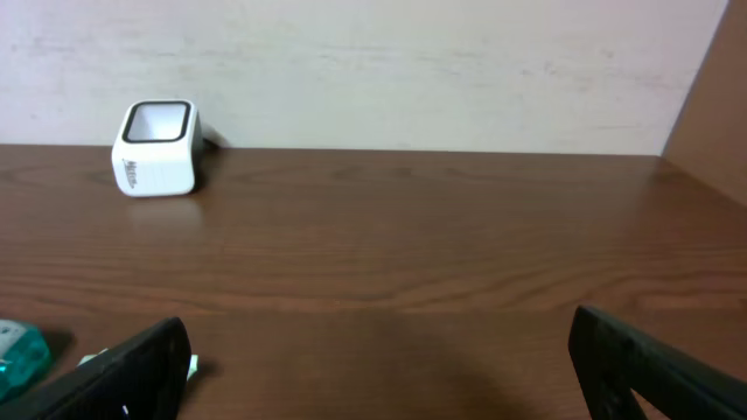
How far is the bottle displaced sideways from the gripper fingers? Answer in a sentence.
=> It's 8.8 inches left.
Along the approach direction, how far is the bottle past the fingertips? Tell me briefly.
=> Looks like 4.3 inches.
